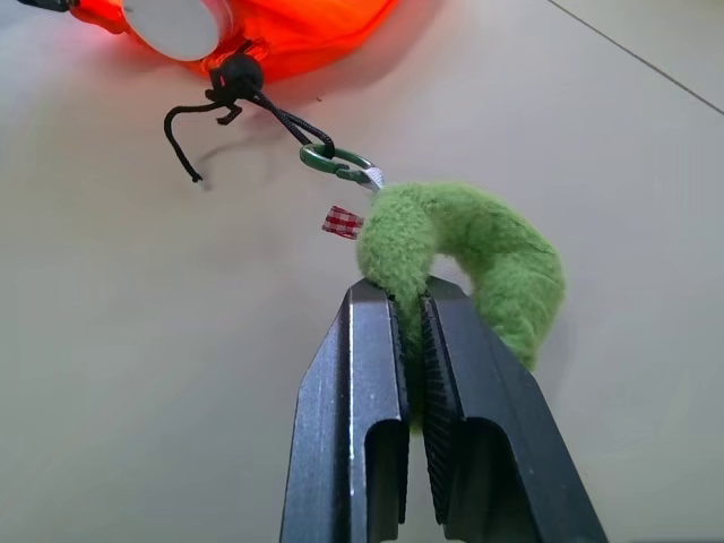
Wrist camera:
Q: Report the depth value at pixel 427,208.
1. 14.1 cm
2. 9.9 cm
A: 2
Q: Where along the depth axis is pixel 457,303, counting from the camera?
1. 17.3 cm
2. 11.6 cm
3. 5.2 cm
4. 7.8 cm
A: 4
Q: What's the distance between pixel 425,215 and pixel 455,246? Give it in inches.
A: 0.5 in
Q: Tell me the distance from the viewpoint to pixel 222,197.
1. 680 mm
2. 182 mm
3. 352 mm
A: 2
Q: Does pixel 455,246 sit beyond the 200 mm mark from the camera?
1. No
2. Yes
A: 1
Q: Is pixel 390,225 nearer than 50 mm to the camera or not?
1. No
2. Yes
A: 1
